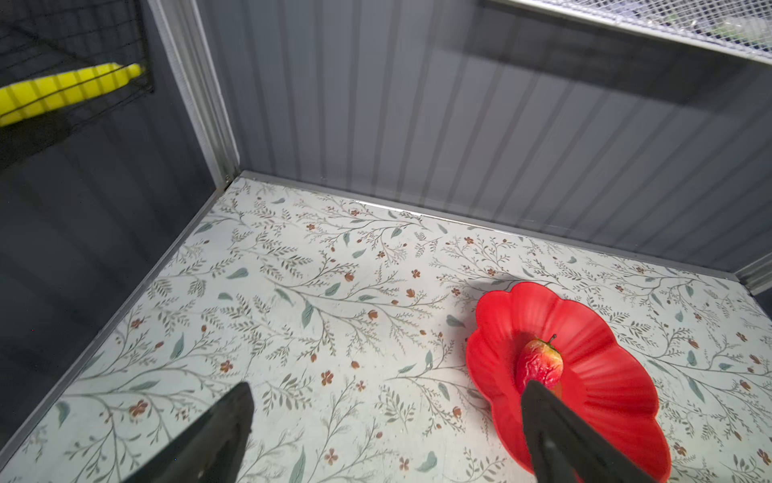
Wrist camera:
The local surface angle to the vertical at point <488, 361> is 53 degrees.
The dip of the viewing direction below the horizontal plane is 48 degrees.
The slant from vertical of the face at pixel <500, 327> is 50 degrees.
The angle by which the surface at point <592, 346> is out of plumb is 41 degrees.
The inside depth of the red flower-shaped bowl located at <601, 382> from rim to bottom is 4.8 centimeters.
